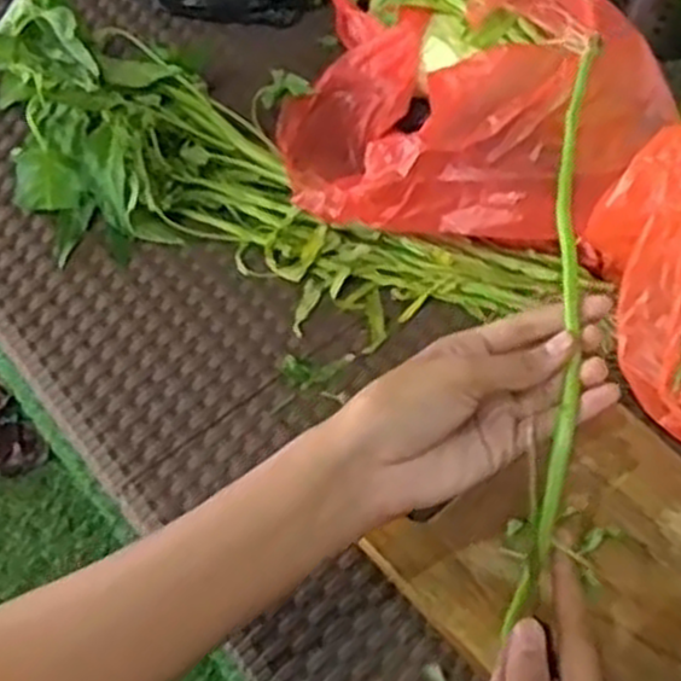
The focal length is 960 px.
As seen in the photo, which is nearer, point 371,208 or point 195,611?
point 195,611

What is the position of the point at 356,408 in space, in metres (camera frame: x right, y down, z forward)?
(0.007, 0.030, 0.431)

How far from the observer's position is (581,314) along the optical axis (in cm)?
44.6

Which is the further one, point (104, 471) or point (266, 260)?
point (266, 260)

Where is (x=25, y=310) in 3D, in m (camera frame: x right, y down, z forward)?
(-0.223, -0.021, 0.683)

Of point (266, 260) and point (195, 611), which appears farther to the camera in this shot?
point (266, 260)

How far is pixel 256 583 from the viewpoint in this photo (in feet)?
1.39

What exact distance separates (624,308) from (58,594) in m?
0.39

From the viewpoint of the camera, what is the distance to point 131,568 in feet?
1.39

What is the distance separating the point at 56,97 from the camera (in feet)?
2.28

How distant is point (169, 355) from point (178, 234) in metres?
0.10

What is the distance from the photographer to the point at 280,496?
42.5 centimetres

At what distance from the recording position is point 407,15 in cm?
72.3

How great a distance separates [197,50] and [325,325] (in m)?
0.28

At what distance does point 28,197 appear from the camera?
27.57 inches

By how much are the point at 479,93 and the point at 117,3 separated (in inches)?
14.14

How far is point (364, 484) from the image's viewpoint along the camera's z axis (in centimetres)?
42.5

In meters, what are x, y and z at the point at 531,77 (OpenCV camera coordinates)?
(0.130, -0.178, 0.646)

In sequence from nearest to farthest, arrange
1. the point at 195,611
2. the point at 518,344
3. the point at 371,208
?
the point at 195,611 → the point at 518,344 → the point at 371,208

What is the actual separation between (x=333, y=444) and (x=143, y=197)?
1.050ft

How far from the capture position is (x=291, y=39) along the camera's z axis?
2.729 ft

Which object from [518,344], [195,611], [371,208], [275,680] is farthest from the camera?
[371,208]

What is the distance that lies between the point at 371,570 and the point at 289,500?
21.6cm
